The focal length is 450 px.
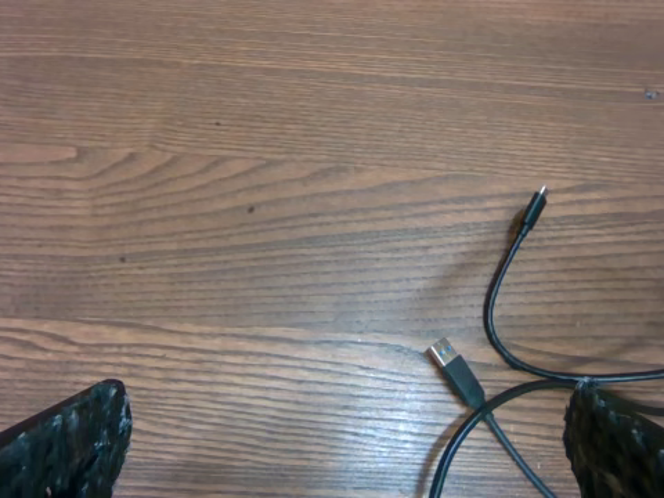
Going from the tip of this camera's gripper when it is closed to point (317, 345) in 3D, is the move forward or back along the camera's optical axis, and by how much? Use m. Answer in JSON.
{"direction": "forward", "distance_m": 0.165}

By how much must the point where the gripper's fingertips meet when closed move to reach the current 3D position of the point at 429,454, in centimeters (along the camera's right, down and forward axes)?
(4.8, 7.5, 14.0)

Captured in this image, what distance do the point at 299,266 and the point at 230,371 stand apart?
0.242ft

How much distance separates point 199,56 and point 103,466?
0.34 m

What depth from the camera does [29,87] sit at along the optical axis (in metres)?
0.34

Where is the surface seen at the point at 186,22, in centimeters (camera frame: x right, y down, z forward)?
(-12.1, -18.8, 37.8)

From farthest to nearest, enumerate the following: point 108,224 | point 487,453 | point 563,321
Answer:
1. point 108,224
2. point 563,321
3. point 487,453

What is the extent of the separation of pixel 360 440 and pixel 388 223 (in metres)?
0.13

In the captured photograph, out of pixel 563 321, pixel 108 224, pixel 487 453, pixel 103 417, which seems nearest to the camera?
pixel 103 417

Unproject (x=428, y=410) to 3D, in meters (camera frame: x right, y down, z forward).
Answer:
(0.053, 0.089, 0.245)

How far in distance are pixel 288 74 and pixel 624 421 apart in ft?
1.10

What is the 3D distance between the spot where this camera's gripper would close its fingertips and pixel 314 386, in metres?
0.16

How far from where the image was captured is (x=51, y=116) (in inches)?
13.03

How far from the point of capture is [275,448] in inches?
9.28

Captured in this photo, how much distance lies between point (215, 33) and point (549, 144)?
0.28m

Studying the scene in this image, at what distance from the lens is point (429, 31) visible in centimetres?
38.1

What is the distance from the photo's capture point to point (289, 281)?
0.28 meters

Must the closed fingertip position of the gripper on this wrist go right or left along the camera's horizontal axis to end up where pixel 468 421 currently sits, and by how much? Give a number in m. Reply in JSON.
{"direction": "right", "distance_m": 0.069}

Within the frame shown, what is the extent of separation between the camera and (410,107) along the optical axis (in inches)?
13.46

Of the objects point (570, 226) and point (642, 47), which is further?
point (642, 47)

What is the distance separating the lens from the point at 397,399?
9.73 inches

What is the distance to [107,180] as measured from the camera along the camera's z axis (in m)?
0.31

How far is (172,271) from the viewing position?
0.28m

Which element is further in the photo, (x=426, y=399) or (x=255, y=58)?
(x=255, y=58)

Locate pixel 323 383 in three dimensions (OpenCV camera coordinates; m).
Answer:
(-0.005, 0.075, 0.251)

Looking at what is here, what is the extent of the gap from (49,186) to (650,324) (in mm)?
397

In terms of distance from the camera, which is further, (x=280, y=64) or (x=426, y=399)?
(x=280, y=64)
